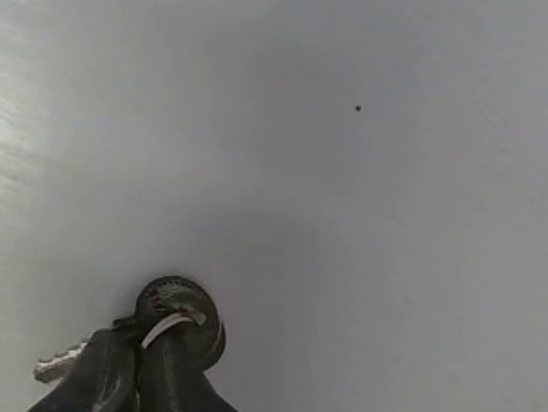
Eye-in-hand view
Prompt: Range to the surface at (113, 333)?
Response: 0.133 m

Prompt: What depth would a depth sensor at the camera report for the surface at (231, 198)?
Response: 0.146 m

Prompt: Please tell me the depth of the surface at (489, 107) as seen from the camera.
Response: 0.149 m

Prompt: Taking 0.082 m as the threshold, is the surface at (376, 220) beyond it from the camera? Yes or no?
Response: Yes

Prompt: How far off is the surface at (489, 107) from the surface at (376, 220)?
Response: 0.030 m

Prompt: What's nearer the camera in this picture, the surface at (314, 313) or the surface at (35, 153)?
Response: The surface at (35, 153)

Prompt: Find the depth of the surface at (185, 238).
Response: 0.147 m

